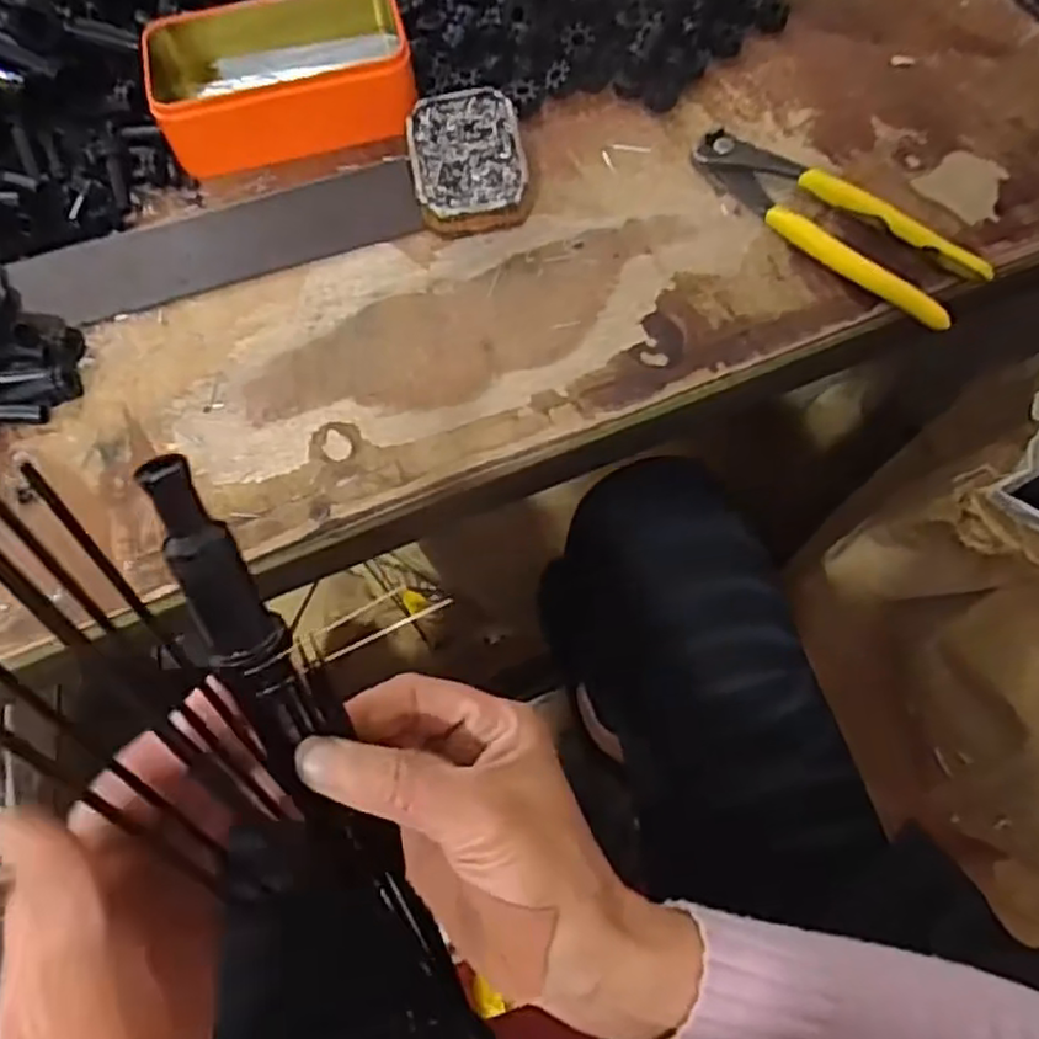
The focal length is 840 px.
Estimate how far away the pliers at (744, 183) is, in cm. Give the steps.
Edge pixels: (720, 129), (983, 282)
Actual size across the line of sight ≈ 16.2 cm
Apparent size = √((983 − 720)² + (282 − 129)²) = 304 px
Depth = focal length × actual size / apparent size = 840 × 16.2 / 304 = 44.8 cm
